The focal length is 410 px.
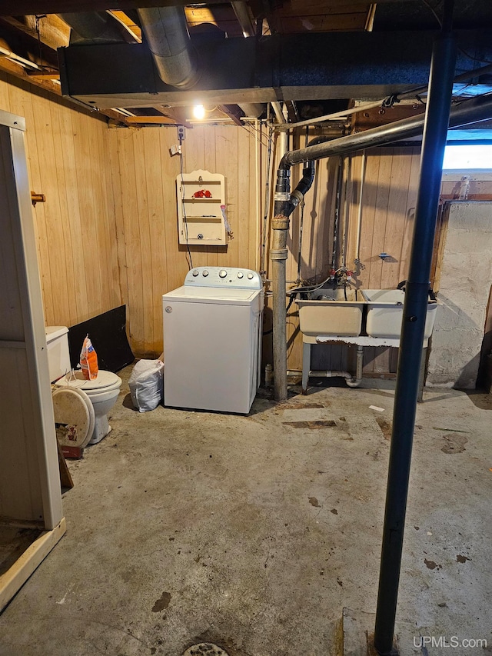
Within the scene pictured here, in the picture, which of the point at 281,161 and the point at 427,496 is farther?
the point at 281,161

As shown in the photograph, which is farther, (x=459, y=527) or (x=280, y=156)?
(x=280, y=156)

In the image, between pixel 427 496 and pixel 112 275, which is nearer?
pixel 427 496

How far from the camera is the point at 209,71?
5.89 feet

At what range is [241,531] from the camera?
201cm

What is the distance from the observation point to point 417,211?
113 centimetres

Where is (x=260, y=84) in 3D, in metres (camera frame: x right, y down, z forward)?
(0.06, -1.04, 1.76)

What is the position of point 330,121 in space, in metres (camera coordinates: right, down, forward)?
(0.68, -1.68, 3.36)

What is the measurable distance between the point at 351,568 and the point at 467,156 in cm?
325

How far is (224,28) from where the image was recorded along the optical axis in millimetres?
2354

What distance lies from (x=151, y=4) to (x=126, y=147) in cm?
268

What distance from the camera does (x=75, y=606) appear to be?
1607 millimetres

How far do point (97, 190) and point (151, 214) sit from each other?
51 centimetres

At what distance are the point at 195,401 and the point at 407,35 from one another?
2.59 m

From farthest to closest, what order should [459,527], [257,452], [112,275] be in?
[112,275] > [257,452] > [459,527]

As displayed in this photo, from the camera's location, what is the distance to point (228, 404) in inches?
126

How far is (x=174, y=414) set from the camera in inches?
127

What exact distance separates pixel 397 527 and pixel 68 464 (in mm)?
2023

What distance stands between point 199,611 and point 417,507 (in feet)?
4.11

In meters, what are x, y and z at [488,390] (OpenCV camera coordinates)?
(2.14, 0.55, 3.64)

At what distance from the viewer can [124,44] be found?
1.82m

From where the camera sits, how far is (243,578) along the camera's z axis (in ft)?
5.71

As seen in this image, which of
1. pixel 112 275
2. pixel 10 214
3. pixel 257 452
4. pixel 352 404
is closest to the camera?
pixel 10 214
